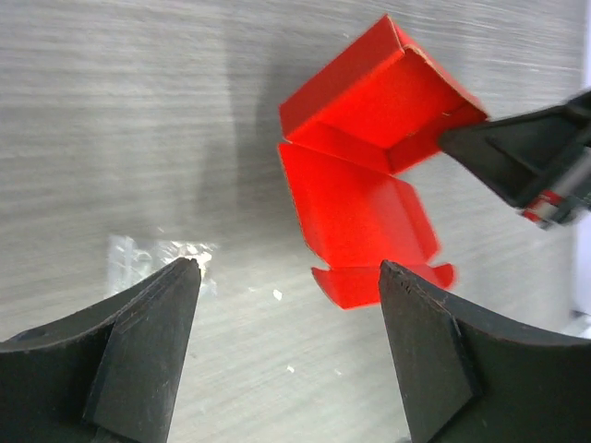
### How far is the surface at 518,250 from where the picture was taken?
17.6 inches

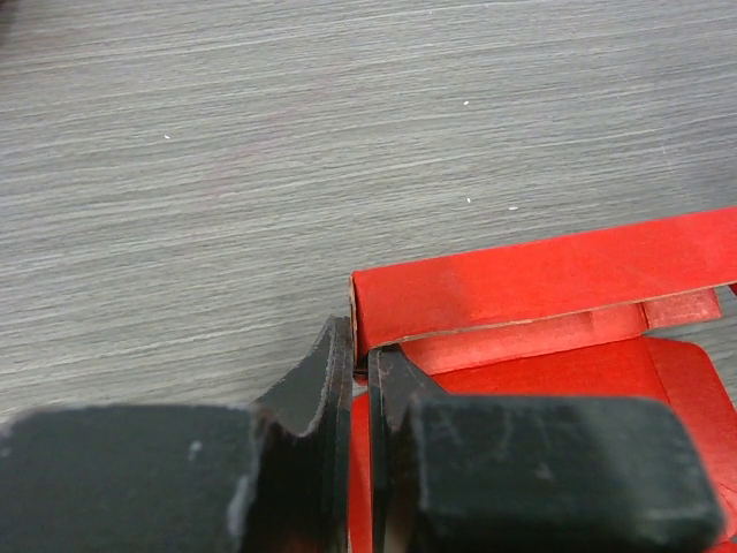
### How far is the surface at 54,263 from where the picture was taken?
7.9 inches

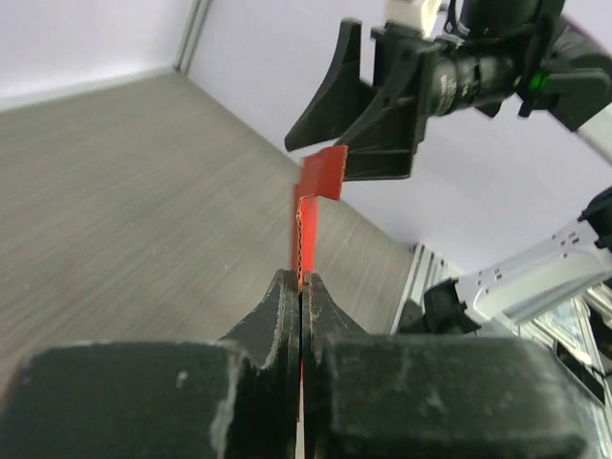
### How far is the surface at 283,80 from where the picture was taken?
33.1 inches

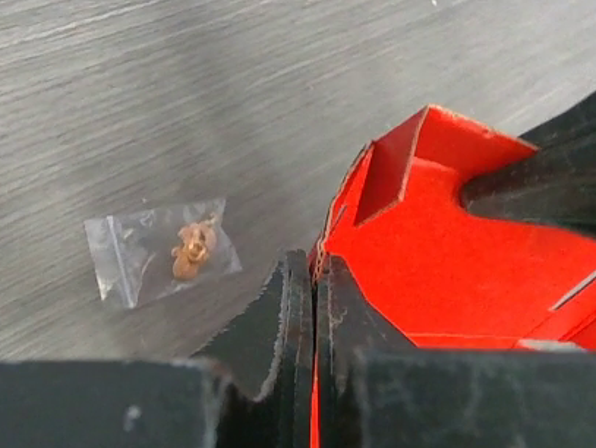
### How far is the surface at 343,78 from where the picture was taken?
12.3 inches

